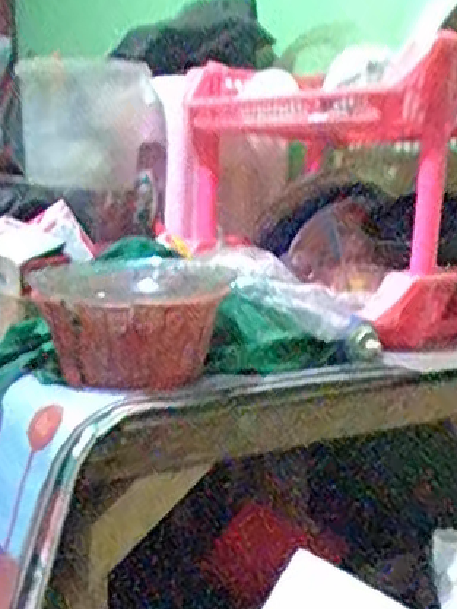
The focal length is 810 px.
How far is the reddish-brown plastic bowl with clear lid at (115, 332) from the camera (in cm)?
86.0
